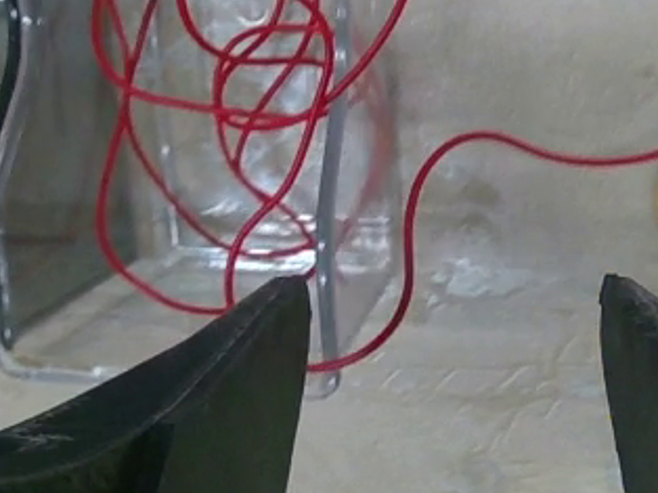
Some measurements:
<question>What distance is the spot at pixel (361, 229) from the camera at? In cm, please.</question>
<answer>The camera is 23 cm from the spot at pixel (361, 229).</answer>
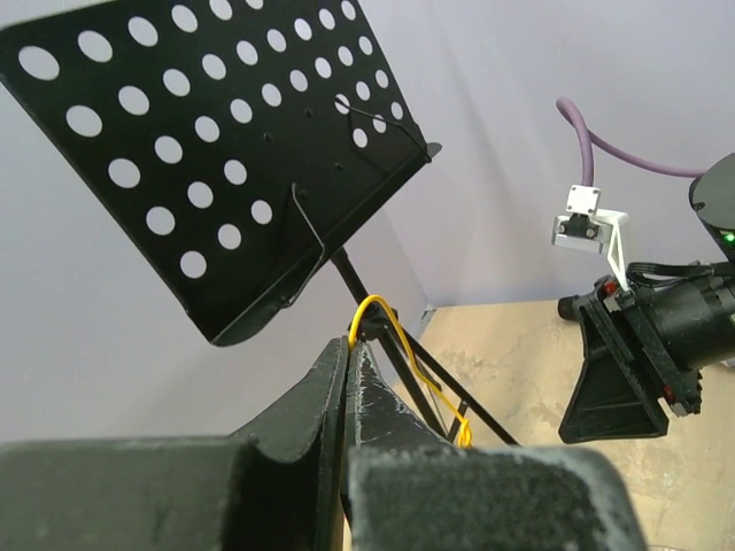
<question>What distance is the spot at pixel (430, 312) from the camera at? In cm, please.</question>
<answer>The camera is 108 cm from the spot at pixel (430, 312).</answer>
